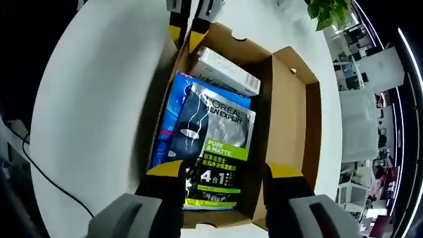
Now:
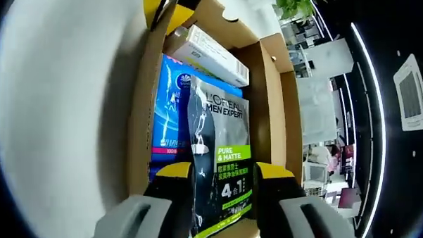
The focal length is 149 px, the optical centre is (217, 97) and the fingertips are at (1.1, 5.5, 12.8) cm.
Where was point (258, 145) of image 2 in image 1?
[261, 150]
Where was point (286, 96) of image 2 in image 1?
[309, 106]
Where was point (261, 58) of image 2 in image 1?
[271, 70]
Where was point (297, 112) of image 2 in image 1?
[318, 122]
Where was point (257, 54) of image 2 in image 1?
[269, 67]
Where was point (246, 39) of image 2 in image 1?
[257, 55]
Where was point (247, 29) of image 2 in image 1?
[256, 45]
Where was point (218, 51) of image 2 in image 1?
[227, 66]
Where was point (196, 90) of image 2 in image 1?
[198, 94]
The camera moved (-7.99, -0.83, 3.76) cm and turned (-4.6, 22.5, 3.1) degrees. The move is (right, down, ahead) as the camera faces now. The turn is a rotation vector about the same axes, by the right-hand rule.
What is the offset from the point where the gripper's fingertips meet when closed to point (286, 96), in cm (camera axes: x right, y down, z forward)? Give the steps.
In image 1: (309, 106)
Lens distortion: too large to triangulate
Depth by eye ≈ 33.3 cm
Right of the camera ≈ 16.6 cm
Down from the camera ≈ -0.3 cm
From the fingertips = (right, down, depth) − fingertips = (16.6, -0.3, 33.3) − (1.1, 5.5, 12.8) = (15.5, -5.8, 20.5) cm
Between the fingers? no
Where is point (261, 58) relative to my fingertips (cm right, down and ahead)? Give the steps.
In image 1: (271, 70)
Lens distortion: small
Without the rotation = (271, 70) rotated by (4.6, -22.5, -3.1) degrees = (209, 58)
Shift in x = 209 − 261 = -52 px
Pixels from centre = 209 − 217 = -8 px
Depth = (focal length × move right − pixels from centre × move ahead) / shift = (149 × (-7.99) − (-8) × 3.76) / (-52) = (-1190.51 − (-30.08)) / (-52) = -1160.43 / (-52) = 22.3 cm
Right of the camera ≈ 7.0 cm
Down from the camera ≈ -6.2 cm
From the fingertips = (right, down, depth) − fingertips = (7.0, -6.2, 22.3) − (1.1, 5.5, 12.8) = (5.9, -11.7, 9.5) cm
Between the fingers? no
